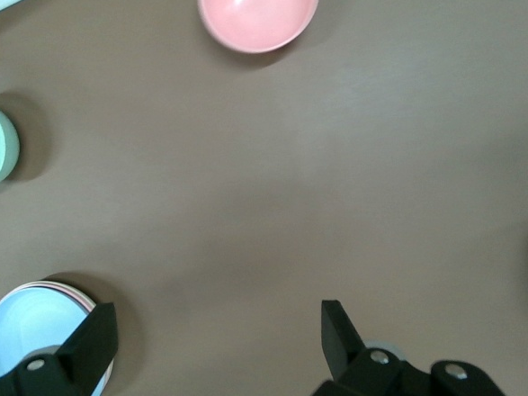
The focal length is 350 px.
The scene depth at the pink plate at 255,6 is 0.432 meters.
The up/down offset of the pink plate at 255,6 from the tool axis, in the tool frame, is 0.245 meters up.
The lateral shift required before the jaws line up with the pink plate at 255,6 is 0.029 meters to the right.
